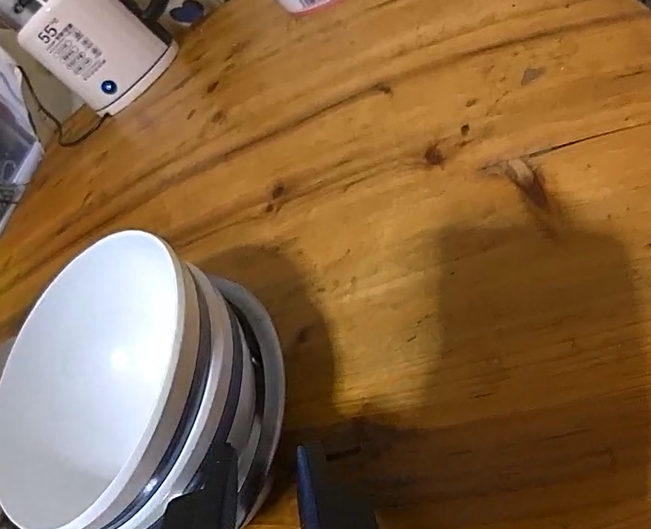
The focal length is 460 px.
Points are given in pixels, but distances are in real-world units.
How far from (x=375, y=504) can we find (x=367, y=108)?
0.212 m

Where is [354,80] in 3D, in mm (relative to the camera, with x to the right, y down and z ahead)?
(22, -122, 286)

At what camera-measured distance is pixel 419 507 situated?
131 mm

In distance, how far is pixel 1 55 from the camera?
53.7cm

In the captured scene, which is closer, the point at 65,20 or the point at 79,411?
the point at 79,411

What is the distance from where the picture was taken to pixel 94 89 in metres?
0.503

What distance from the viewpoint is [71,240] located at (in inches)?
15.12

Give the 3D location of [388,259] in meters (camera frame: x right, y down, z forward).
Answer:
(0.027, -0.003, 0.194)

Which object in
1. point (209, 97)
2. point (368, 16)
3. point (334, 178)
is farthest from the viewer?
point (209, 97)

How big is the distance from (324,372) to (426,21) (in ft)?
0.841

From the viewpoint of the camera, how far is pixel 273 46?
38.7 cm

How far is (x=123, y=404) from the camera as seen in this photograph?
0.167m

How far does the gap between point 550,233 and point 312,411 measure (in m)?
0.117

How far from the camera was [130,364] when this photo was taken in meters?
0.171

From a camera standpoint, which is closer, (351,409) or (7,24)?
(351,409)

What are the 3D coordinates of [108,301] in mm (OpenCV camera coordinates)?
(-87, 13, 170)

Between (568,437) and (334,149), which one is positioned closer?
(568,437)

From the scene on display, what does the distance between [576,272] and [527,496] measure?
0.262ft

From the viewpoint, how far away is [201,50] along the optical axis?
1.622 ft

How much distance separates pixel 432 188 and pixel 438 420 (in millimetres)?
105

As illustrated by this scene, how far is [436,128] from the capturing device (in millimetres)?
225

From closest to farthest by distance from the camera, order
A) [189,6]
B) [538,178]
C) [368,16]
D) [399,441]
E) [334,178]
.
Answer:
[399,441]
[538,178]
[334,178]
[368,16]
[189,6]
